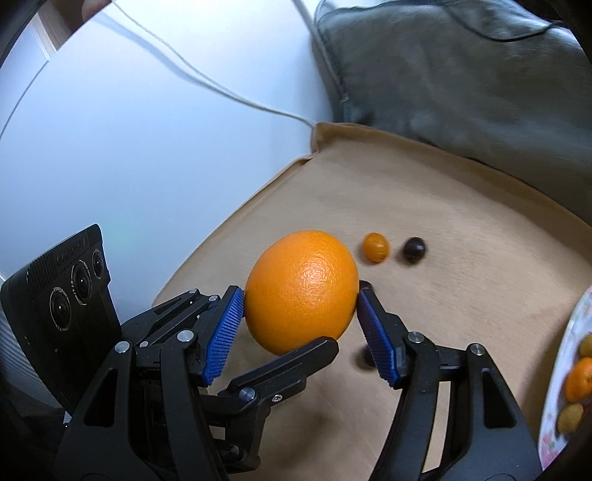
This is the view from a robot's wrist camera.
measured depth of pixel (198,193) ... 28.7 centimeters
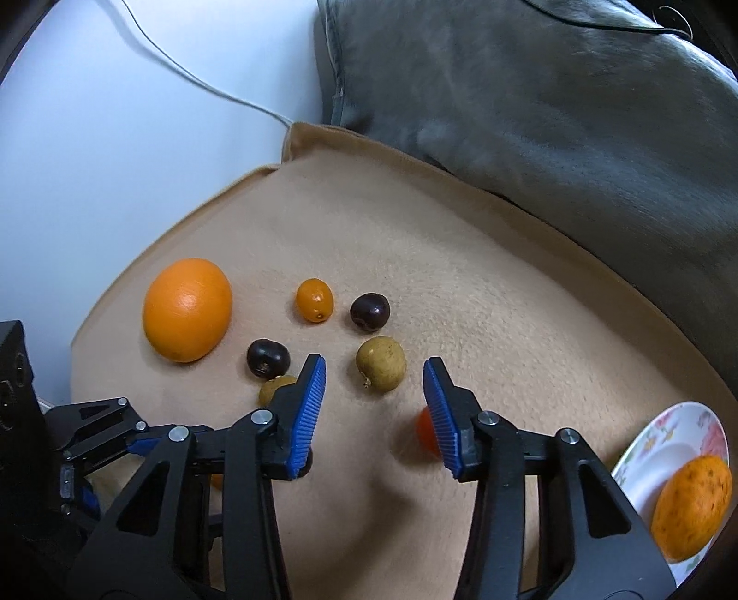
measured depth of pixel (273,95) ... 24.3 centimeters
